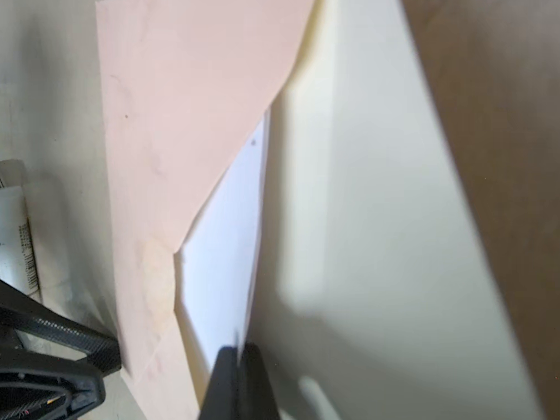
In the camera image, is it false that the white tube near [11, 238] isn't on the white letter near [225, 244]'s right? no
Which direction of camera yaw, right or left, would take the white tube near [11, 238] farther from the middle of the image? right
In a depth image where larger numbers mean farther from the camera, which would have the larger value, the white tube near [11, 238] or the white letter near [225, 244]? the white tube
